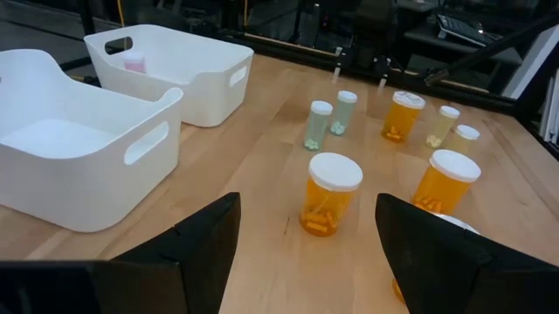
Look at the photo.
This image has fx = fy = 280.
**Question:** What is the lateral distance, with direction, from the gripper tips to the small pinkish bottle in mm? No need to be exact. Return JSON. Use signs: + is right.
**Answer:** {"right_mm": -211}

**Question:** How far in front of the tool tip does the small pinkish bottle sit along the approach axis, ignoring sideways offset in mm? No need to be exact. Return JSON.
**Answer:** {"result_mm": 304}

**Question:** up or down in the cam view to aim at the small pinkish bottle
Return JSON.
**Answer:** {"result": "up"}

